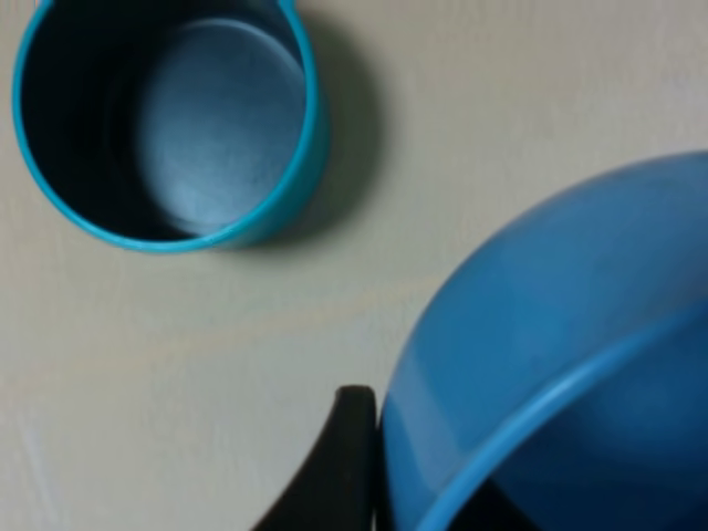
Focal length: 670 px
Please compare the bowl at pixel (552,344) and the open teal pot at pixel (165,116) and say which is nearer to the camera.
The bowl

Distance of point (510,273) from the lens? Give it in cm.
8.5 centimetres

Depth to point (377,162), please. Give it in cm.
30.3 centimetres

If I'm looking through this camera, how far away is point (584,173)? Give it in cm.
29.6 centimetres

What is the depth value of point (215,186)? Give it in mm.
306 millimetres

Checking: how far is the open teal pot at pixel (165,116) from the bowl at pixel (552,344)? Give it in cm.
27.1 centimetres

